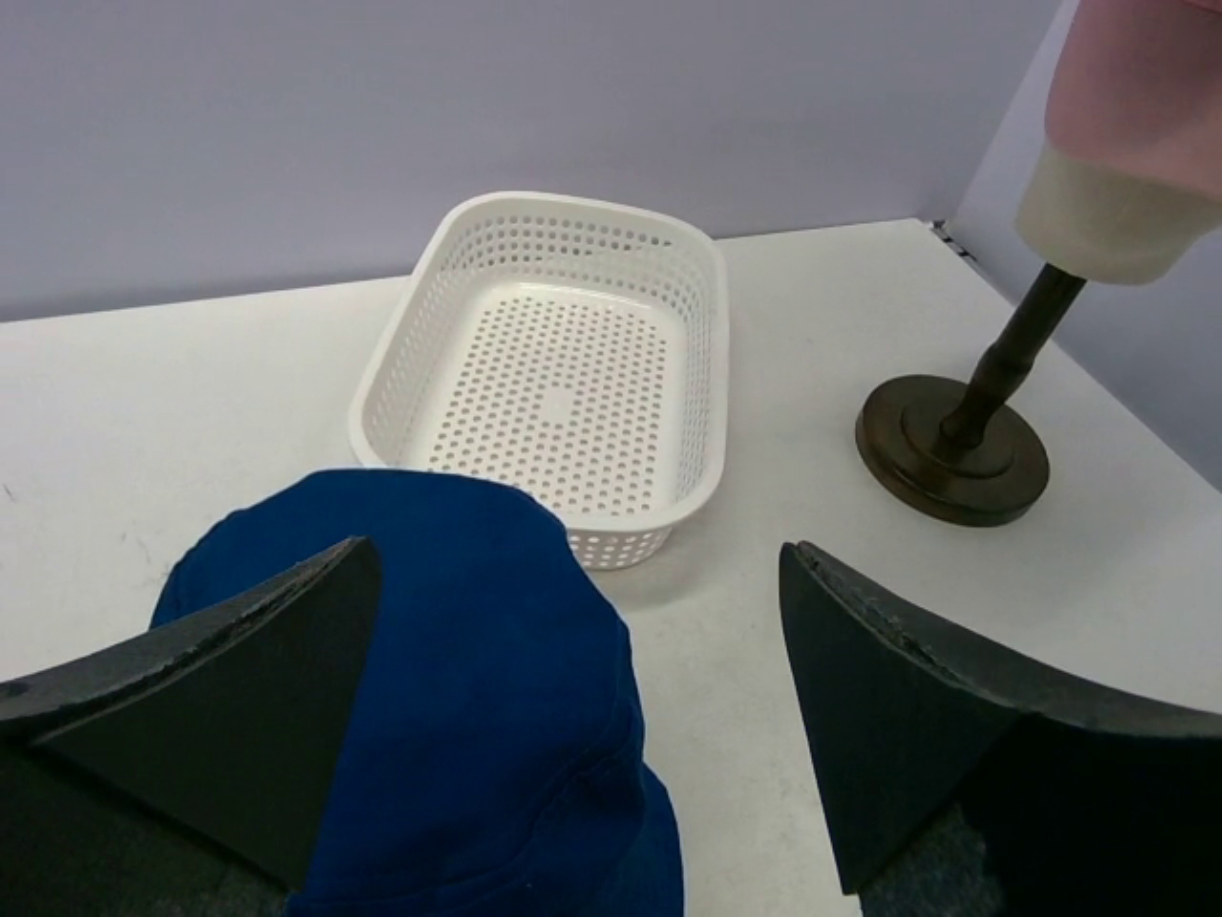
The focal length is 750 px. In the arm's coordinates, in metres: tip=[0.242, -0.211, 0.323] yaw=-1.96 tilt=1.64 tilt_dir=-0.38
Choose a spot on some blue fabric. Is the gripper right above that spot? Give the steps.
Blue fabric: pixel (493, 791)
Going straight down, the gripper lands at: (552, 724)
Error right in the image: about -0.014 m
Error up in the image: about -0.019 m
Image right, in the arm's axes = (cos(yaw), sin(yaw)) = (cos(-1.96), sin(-1.96)) = (-0.379, -0.925)
Image up, in the arm's axes = (-sin(yaw), cos(yaw)) = (0.925, -0.379)
Move = error right * image right + error up * image up = -0.014 * (-0.379, -0.925) + (-0.019) * (0.925, -0.379) = (-0.012, 0.020) m
Target = tip + move = (0.242, -0.211) + (-0.012, 0.020) = (0.230, -0.191) m
Distance to move = sqrt((-0.012)^2 + 0.020^2) = 0.023 m
Lined up (within 0.02 m)? 0.023 >= 0.02, so no
